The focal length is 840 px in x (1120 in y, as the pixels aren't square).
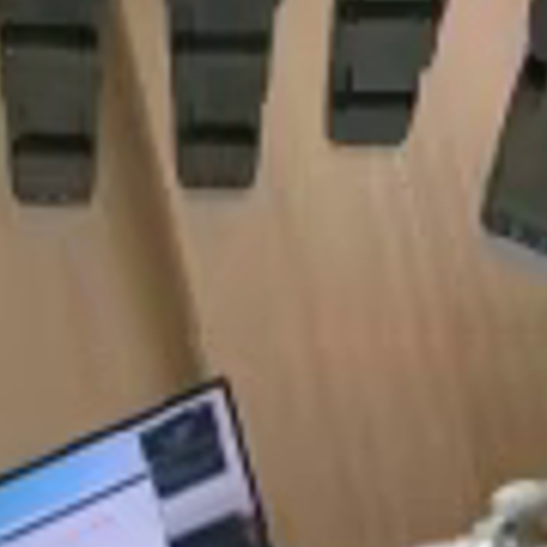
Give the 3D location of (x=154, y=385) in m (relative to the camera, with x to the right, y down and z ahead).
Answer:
(-0.397, 0.283, 2.757)

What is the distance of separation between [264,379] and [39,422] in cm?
73.6

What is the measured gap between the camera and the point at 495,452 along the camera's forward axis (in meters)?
2.939

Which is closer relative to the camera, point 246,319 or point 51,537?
point 51,537

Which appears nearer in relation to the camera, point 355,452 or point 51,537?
point 51,537

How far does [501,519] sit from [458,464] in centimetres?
21.9

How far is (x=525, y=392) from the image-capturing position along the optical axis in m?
3.025

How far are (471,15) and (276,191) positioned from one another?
1.003m

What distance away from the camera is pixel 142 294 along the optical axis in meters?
2.796

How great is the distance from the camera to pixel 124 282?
278.3 cm

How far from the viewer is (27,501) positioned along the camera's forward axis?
1061 millimetres

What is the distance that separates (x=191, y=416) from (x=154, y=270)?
1733 millimetres

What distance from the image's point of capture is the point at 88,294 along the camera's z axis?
8.990ft

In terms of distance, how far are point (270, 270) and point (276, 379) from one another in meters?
0.267

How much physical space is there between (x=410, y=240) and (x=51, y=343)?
121.7 centimetres

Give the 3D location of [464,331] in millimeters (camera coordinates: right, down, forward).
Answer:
(658, 159, 3000)

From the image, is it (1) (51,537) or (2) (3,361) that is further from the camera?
(2) (3,361)

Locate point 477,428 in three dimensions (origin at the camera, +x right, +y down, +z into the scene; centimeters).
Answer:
(69.4, 40.7, 293.5)

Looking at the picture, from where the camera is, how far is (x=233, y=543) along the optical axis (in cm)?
108.4

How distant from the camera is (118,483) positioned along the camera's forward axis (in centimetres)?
108.4

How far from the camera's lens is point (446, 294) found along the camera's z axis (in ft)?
9.894
